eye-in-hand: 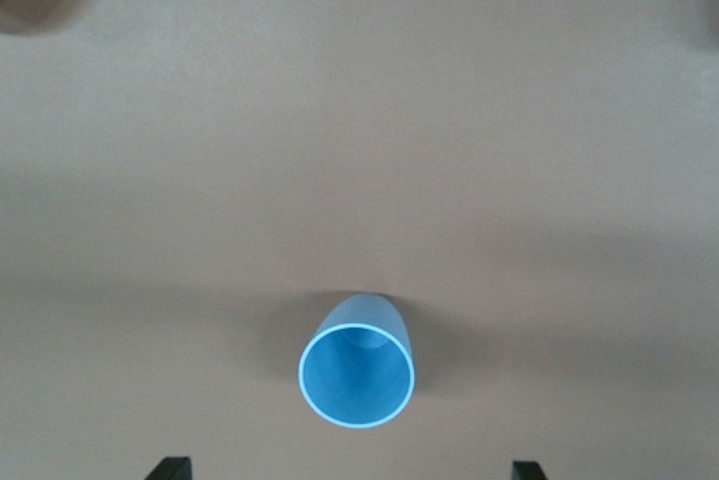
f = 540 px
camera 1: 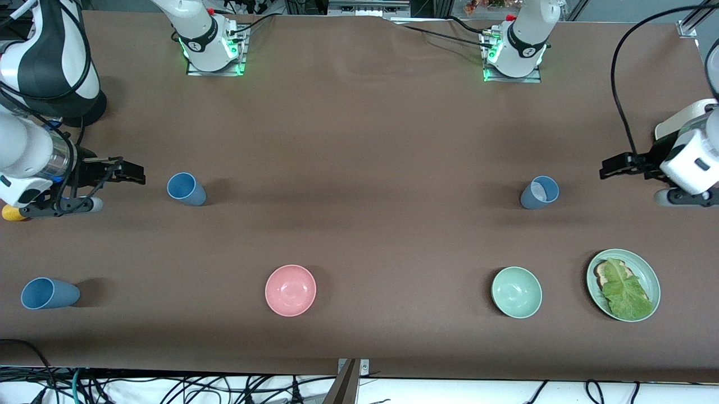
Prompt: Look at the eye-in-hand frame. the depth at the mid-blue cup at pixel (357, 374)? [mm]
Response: 438mm

